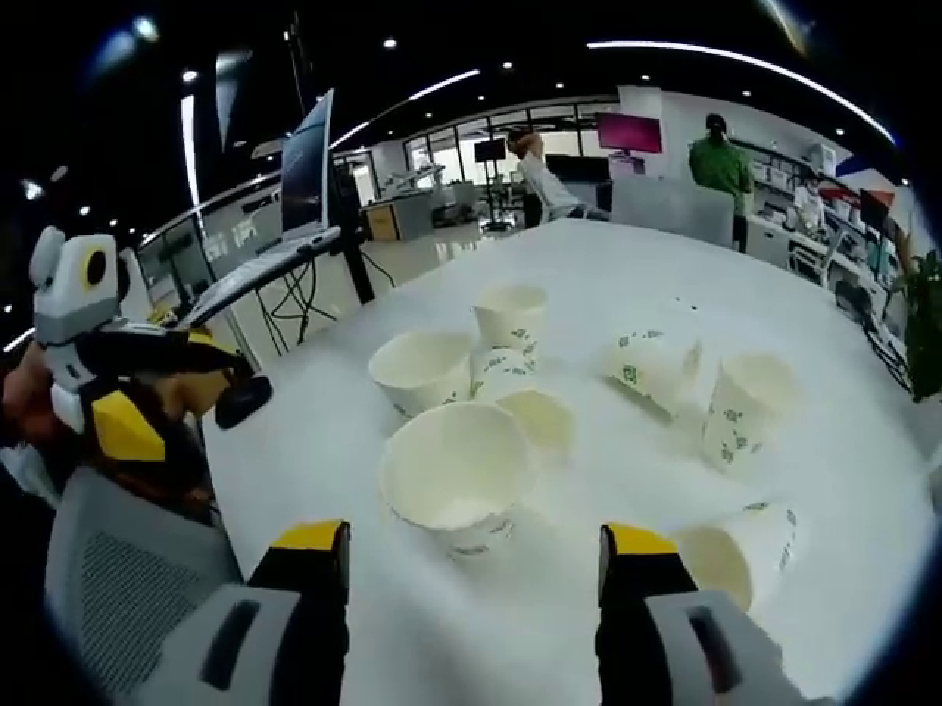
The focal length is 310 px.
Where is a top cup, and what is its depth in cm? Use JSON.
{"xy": [511, 312], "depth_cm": 25.1}
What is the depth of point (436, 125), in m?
4.416
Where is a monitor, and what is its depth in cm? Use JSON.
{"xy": [642, 138], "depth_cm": 170.0}
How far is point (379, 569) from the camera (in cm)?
16.9
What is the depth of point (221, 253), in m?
3.746
